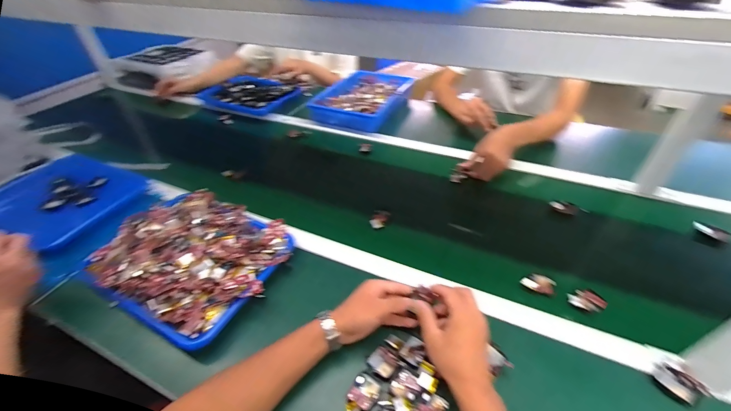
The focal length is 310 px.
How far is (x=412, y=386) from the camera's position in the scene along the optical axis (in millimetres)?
423

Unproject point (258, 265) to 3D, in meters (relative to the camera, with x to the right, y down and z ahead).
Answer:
(-0.188, 0.105, 0.551)

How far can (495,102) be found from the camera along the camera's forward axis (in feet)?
3.485

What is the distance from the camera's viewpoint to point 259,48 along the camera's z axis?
52.59 inches

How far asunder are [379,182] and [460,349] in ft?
2.647

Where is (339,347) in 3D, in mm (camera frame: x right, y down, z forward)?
(-38, 206, 453)

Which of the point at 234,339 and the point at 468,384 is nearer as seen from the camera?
the point at 468,384

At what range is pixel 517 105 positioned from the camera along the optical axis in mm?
1035

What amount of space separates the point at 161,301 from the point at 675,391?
2.432 ft

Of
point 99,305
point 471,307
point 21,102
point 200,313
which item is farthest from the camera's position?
point 21,102

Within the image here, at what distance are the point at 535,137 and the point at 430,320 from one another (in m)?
0.532

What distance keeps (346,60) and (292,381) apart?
46.60 inches

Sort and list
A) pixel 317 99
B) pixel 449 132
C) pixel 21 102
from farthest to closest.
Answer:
pixel 21 102 > pixel 449 132 > pixel 317 99

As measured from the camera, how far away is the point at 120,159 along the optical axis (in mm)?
1055

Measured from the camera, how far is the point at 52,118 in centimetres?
111.8

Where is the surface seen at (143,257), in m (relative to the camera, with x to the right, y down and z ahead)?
(-0.379, 0.088, 0.535)

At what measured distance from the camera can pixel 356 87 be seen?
1.127 meters

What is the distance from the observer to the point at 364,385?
16.92 inches

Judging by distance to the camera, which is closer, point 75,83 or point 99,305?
point 99,305

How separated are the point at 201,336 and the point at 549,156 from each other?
96.8 cm

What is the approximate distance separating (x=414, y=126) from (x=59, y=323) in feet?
3.441

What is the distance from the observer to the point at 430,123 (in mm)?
1157

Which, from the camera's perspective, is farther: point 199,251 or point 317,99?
point 317,99
